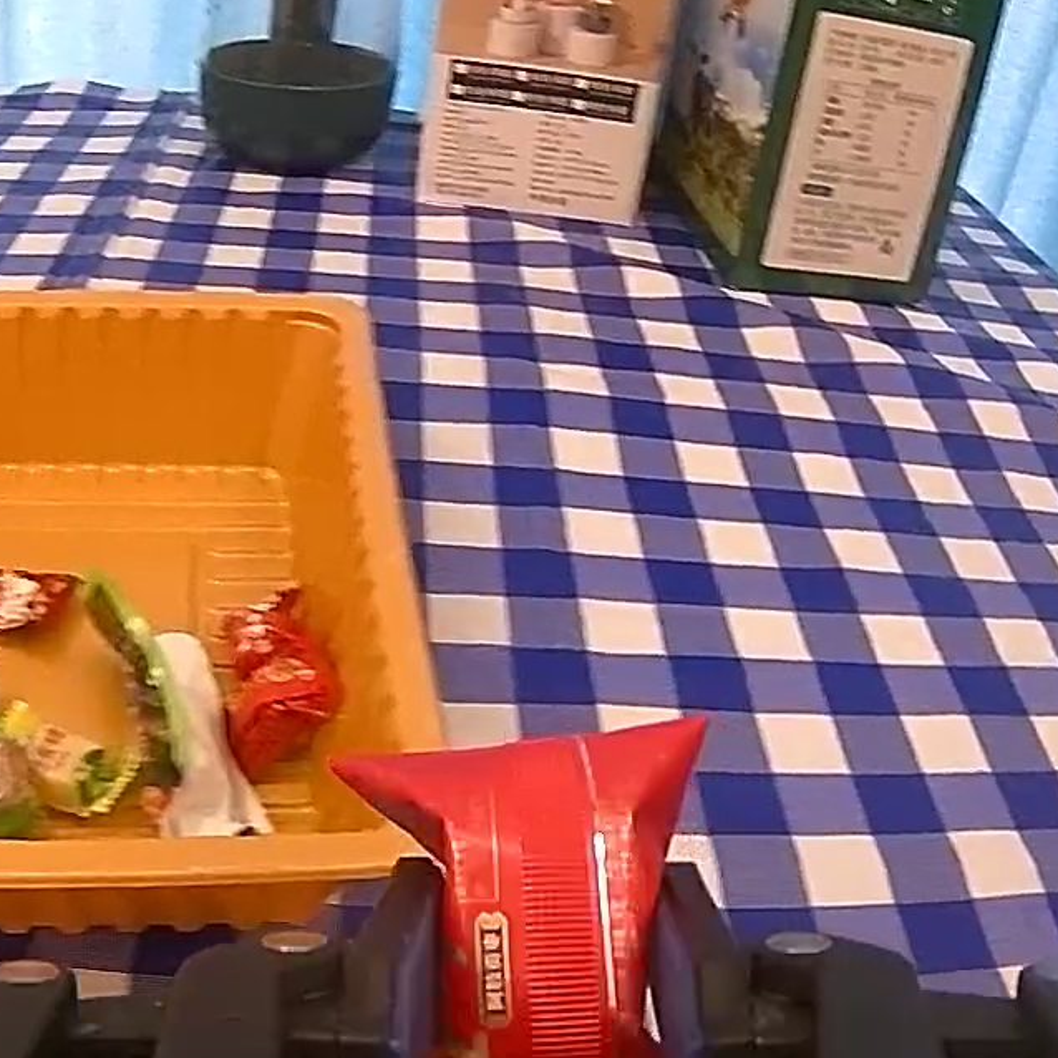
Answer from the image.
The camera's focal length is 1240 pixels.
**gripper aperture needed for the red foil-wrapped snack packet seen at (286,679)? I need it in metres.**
It's about 0.03 metres across.

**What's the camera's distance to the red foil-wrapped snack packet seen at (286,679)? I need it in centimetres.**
Approximately 37 centimetres.

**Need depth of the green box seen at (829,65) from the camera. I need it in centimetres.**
Close to 60 centimetres.

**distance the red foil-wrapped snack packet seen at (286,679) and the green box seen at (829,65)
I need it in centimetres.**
The distance is about 45 centimetres.

